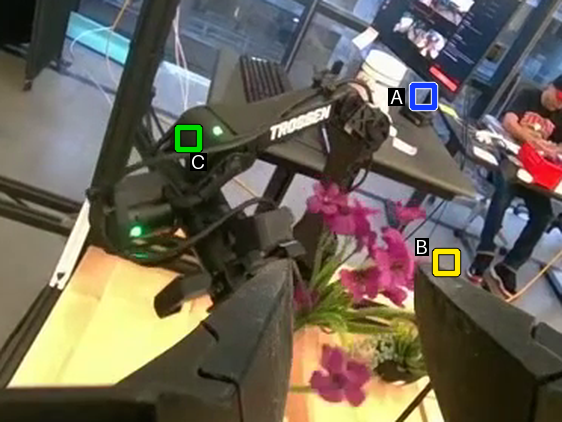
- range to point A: 173 cm
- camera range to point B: 300 cm
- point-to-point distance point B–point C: 277 cm
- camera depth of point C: 49 cm
